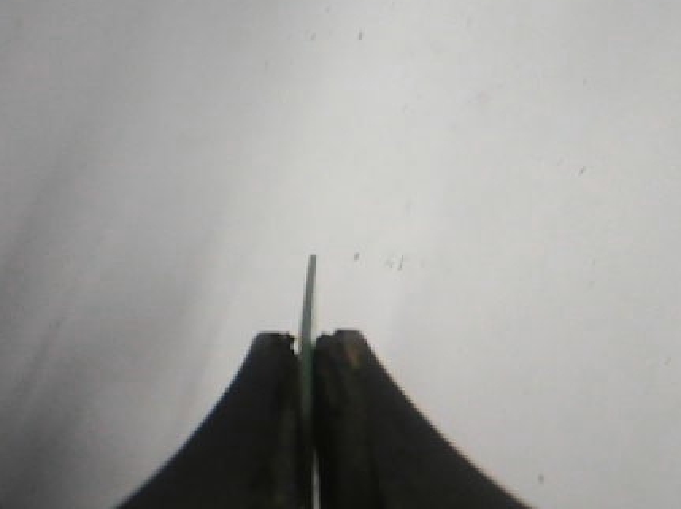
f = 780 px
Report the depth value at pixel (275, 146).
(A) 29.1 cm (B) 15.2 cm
(A)
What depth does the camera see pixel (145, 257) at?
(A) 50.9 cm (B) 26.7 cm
(B)
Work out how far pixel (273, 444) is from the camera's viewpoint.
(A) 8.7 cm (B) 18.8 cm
(A)
